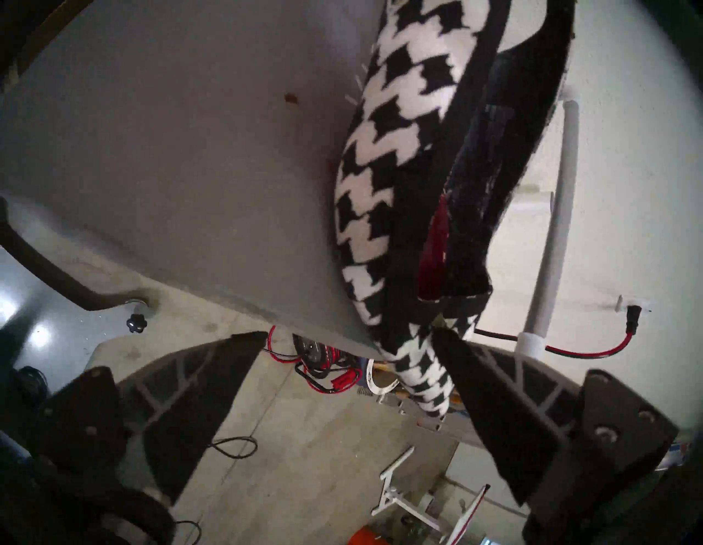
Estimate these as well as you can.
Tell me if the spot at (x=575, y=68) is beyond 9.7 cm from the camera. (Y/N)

Y

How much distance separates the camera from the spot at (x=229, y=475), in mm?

Roughly 1135 mm from the viewpoint.

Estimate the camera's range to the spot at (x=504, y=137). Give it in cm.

About 11.8 cm from the camera.

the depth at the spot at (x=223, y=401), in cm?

About 8.2 cm.

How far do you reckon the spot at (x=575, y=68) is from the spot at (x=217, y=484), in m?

approx 1.758 m

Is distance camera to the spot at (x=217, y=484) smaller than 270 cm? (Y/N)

Y

